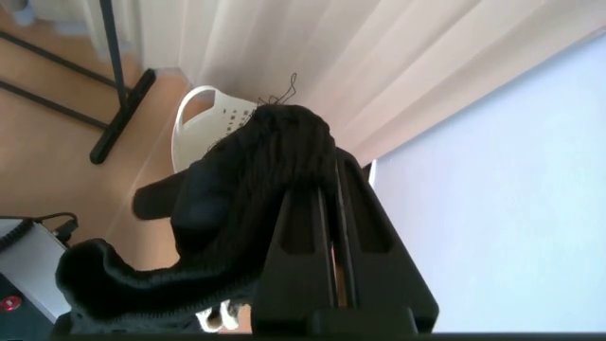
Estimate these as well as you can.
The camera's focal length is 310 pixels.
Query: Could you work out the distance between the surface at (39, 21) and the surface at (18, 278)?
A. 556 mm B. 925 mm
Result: B.
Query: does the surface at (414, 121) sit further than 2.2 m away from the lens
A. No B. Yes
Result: A.
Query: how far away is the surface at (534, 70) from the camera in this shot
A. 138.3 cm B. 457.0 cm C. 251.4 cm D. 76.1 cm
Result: D.
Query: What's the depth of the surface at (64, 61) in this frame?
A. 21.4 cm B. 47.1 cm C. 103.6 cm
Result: C.
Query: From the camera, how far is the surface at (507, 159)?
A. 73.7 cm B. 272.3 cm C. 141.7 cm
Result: A.
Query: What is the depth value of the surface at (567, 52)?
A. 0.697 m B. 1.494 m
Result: A.
